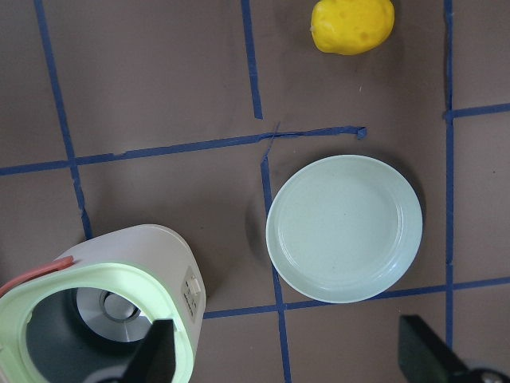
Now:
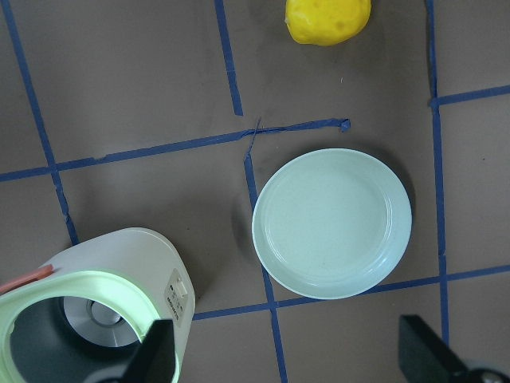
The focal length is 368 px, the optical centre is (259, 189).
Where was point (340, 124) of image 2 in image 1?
[357, 132]
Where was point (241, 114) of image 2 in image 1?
[260, 117]
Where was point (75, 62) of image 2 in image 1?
[101, 59]
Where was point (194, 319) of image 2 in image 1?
[204, 318]
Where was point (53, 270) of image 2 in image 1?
[74, 261]
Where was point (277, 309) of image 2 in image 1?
[285, 311]
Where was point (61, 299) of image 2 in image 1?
[75, 292]
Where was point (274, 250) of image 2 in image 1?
[286, 252]
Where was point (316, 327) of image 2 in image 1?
[323, 331]
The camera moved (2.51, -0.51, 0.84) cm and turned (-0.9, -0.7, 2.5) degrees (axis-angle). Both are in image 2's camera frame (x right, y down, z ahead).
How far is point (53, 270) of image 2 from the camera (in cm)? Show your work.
Match in image 1: (74, 261)
Lens distortion: small
With the camera's turn undone = (74, 261) rotated by (0.9, 0.7, -2.5) degrees = (83, 262)
Shift in x = 83 - 53 = 30 px
Pixels from centre = 83 - 259 = -176 px
Depth = (focal length × move right - pixels from centre × move ahead) / shift = (368 × 2.51 - (-176) × 0.84) / 30 = (923.68 - (-147.84)) / 30 = 1071.52 / 30 = 35.7 cm
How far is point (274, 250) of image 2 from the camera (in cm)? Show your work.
Match in image 1: (286, 252)
Lens distortion: small
With the camera's turn undone = (286, 252) rotated by (0.9, 0.7, -2.5) degrees = (293, 245)
Shift in x = 293 - 274 = 19 px
Pixels from centre = 293 - 259 = 34 px
Depth = (focal length × move right - pixels from centre × move ahead) / shift = (368 × 2.51 - 34 × 0.84) / 19 = (923.68 - 28.56) / 19 = 895.12 / 19 = 47.1 cm
